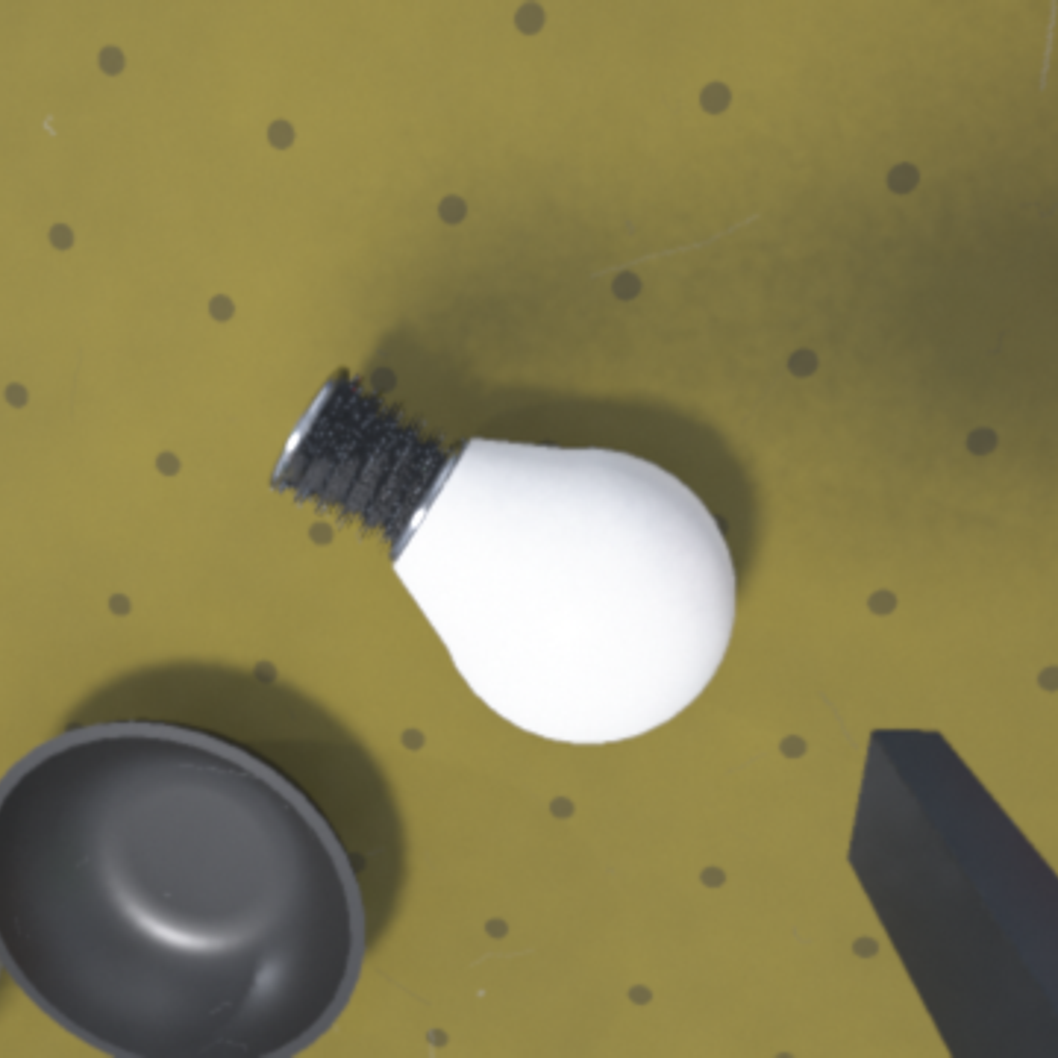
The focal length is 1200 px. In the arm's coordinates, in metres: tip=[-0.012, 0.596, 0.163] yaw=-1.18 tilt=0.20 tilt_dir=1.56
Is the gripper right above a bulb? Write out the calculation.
Bulb: pixel (530, 562)
Going straight down, the gripper lands at: (493, 529)
Offset right in the picture ~ 0.006 m
Offset up in the picture ~ -0.004 m
Picture right, in the arm's axes = (cos(yaw), sin(yaw)) = (cos(-1.18), sin(-1.18)) = (0.381, -0.925)
Picture up, in the arm's axes = (-sin(yaw), cos(yaw)) = (0.925, 0.381)
Move = offset right * picture right + offset up * picture up = 0.006 * (0.381, -0.925) + (-0.004) * (0.925, 0.381) = (-0.001, -0.007) m
New position = tip + move = (-0.012, 0.596) + (-0.001, -0.007) = (-0.013, 0.589) m
Length of the move = sqrt((-0.001)**2 + (-0.007)**2) = 0.007 m
Lined up (within 0.02 m)? 0.007 < 0.02, so yes
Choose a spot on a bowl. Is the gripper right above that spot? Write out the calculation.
Bowl: pixel (168, 894)
Going straight down, the gripper lands at: (493, 529)
Offset right in the picture ~ -0.074 m
Offset up in the picture ~ -0.105 m
Picture right, in the arm's axes = (cos(yaw), sin(yaw)) = (cos(-1.18), sin(-1.18)) = (0.381, -0.925)
Picture up, in the arm's axes = (-sin(yaw), cos(yaw)) = (0.925, 0.381)
Move = offset right * picture right + offset up * picture up = -0.074 * (0.381, -0.925) + (-0.105) * (0.925, 0.381) = (-0.125, 0.028) m
New position = tip + move = (-0.012, 0.596) + (-0.125, 0.028) = (-0.137, 0.624) m
Length of the move = sqrt((-0.125)**2 + 0.028**2) = 0.128 m
Lined up (within 0.02 m)? 0.128 >= 0.02, so no
